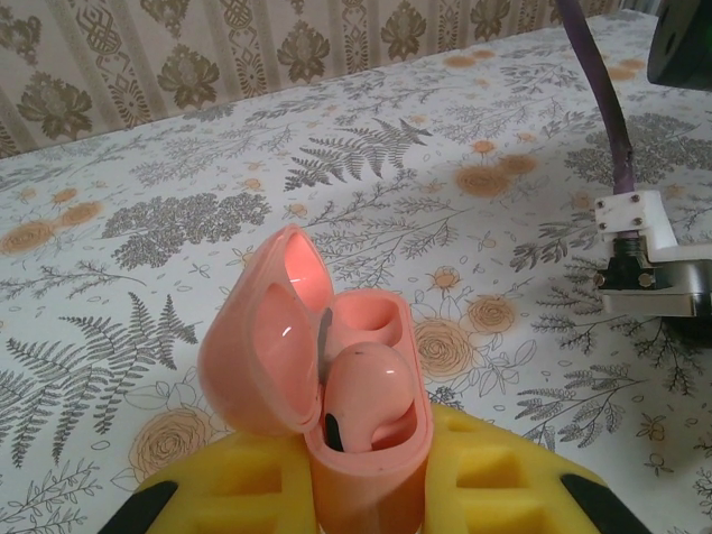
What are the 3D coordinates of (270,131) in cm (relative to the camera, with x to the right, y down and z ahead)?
(-8.7, -13.7, 44.5)

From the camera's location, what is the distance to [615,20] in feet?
2.075

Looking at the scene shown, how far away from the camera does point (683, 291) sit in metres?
0.164

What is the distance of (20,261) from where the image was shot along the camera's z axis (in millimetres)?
324

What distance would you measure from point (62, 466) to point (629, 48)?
0.707 m

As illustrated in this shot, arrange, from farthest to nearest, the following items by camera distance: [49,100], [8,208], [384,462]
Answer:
[49,100]
[8,208]
[384,462]

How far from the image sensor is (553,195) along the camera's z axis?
0.342 meters

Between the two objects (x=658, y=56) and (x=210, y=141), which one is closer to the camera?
(x=658, y=56)

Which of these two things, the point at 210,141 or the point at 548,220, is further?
the point at 210,141

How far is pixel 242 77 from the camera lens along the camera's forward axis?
0.530 metres

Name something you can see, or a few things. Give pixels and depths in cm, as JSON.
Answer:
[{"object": "charging case", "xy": [362, 459], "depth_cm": 6.4}, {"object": "lid", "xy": [261, 335], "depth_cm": 6.7}]

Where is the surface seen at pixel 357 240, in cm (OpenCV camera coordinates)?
(0.1, -1.9, 31.8)

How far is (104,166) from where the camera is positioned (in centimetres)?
41.6

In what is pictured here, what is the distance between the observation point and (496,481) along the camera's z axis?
6.9cm

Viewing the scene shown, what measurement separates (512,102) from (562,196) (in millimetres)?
170

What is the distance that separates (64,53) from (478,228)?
1.467ft

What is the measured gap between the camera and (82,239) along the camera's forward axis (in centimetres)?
33.8

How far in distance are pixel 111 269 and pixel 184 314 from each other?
0.262 ft
